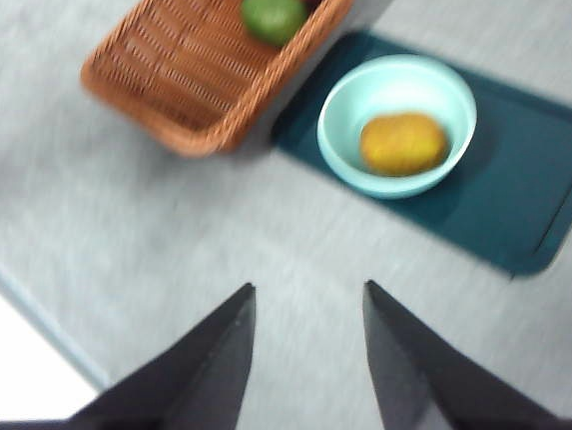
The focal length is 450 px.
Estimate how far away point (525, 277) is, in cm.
34.2
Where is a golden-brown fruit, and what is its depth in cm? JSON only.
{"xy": [404, 143], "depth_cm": 35.6}
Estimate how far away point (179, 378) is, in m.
0.08
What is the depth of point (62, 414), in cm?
36.8
